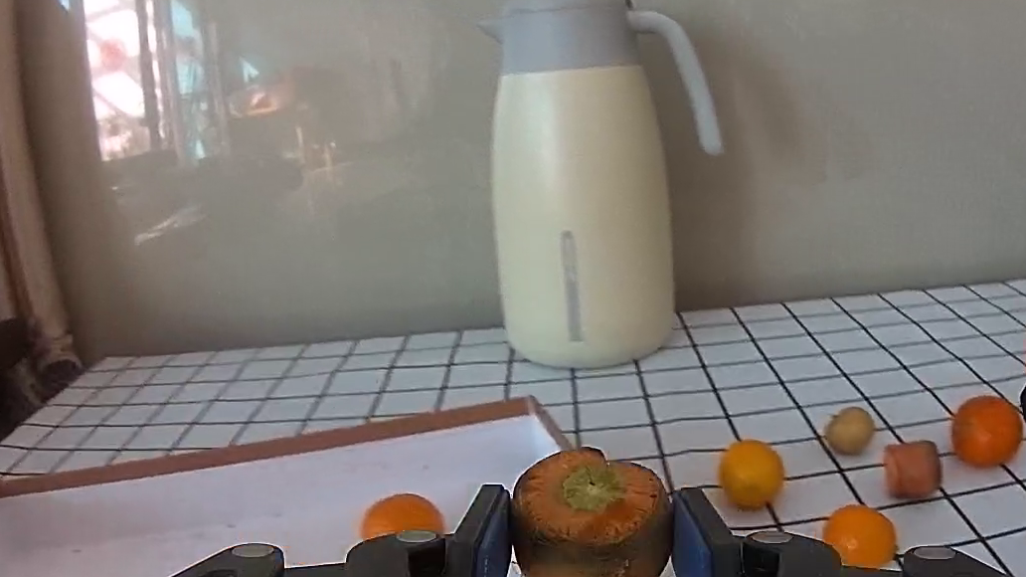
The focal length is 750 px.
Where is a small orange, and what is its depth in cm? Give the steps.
Position in the image: (751, 472)
Edge pixels: (751, 440), (751, 508)
Size in pixels = 508 − 440 = 68 px
Physical size ≈ 3.5 cm
Depth = focal length × physical size ÷ size in pixels = 750 × 3.5 ÷ 68 = 38.6 cm
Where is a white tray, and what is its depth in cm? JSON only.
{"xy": [44, 552], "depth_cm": 33.0}
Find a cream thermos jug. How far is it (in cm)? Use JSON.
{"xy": [580, 166], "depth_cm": 50.7}
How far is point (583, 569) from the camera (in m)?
0.14
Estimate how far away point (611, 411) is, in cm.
48.8
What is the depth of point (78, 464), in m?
0.44
